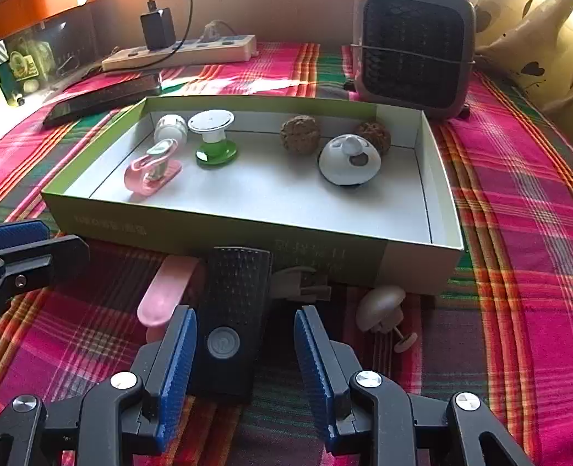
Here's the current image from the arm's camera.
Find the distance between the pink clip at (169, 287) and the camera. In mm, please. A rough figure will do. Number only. 143
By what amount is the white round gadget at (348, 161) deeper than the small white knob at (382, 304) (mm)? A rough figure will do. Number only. 81
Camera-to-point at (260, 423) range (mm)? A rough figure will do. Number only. 122
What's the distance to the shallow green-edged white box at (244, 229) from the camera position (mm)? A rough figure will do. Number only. 154
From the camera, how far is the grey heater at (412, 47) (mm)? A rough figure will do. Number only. 257
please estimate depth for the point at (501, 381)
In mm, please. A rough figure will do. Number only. 128
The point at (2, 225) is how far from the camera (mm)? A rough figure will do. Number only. 121
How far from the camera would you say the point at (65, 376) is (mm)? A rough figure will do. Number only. 129
